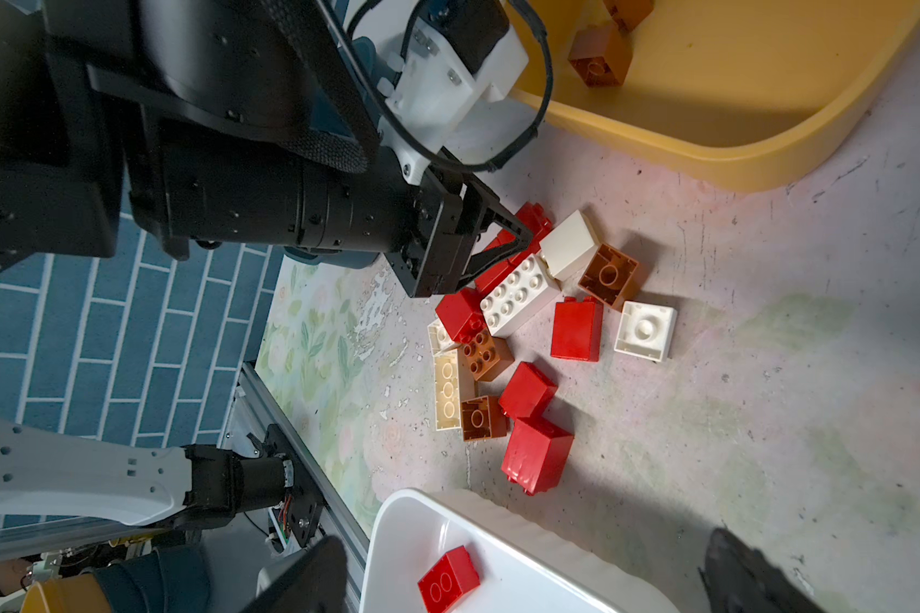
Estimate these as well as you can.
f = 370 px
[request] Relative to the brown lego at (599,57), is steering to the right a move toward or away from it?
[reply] toward
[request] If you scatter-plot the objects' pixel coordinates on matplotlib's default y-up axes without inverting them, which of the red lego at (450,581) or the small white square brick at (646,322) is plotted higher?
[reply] the red lego
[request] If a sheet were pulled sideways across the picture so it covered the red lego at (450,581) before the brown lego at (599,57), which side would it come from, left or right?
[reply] left
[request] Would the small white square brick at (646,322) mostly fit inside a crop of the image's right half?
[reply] yes
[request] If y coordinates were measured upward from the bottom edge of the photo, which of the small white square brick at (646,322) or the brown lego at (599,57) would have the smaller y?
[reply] the small white square brick
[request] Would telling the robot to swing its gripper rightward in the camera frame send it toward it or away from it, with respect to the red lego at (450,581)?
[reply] away from it
